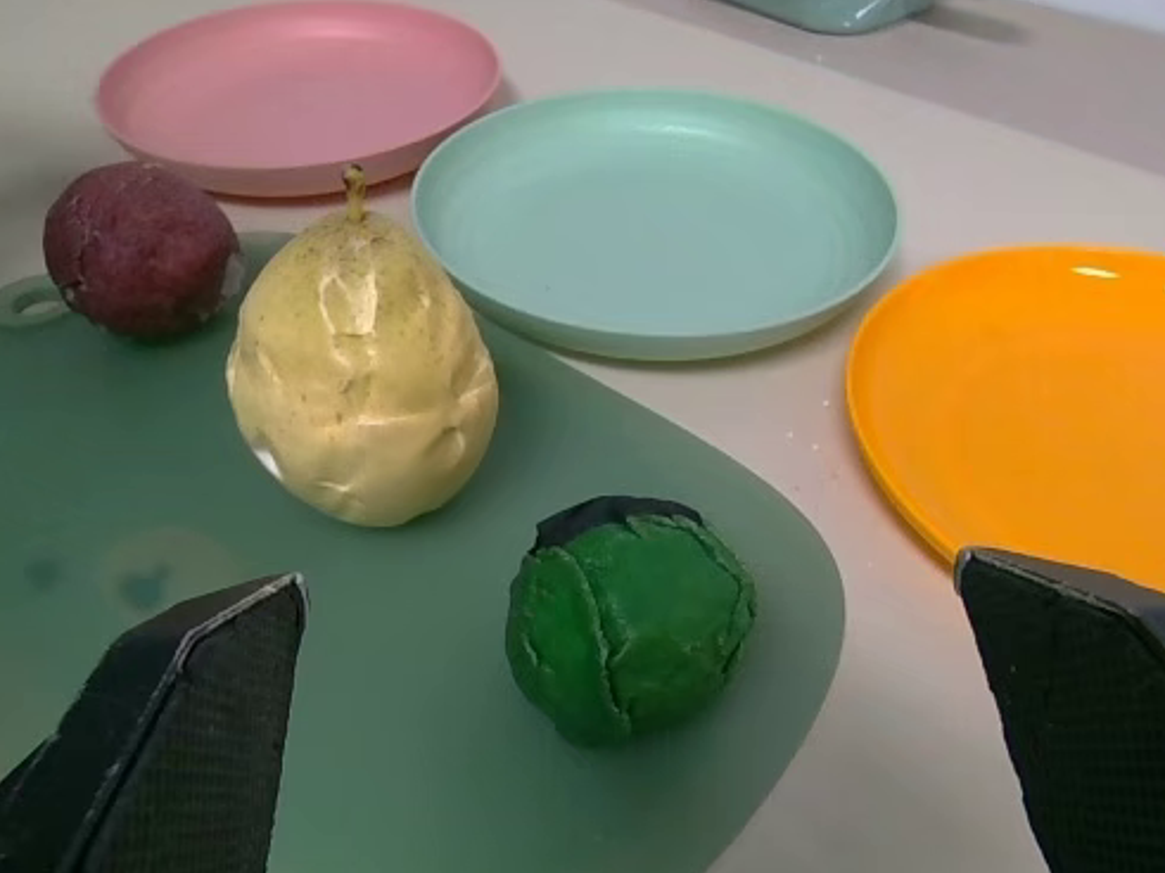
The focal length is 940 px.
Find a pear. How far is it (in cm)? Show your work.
Position in the image: (361, 380)
Edge pixels: (269, 267), (456, 491)
Apparent size = sqrt((456 - 269)^2 + (491 - 267)^2) = 292 px
Actual size ≈ 7.4 cm
Distance = focal length * actual size / apparent size = 940 * 7.4 / 292 = 23.8 cm
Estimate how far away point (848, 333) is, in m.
0.339
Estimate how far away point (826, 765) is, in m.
0.224
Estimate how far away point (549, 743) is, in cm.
22.6
